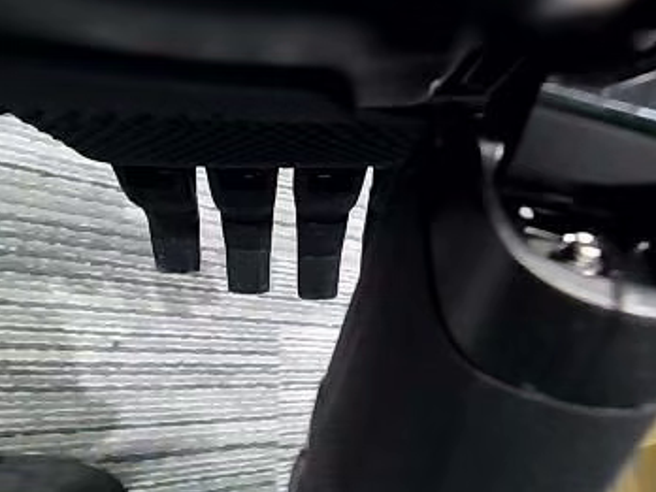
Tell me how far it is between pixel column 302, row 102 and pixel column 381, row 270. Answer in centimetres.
2.1 cm
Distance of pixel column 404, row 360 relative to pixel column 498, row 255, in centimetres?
1.7 cm
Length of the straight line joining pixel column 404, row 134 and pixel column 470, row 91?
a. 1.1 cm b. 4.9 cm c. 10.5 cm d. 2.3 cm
a.
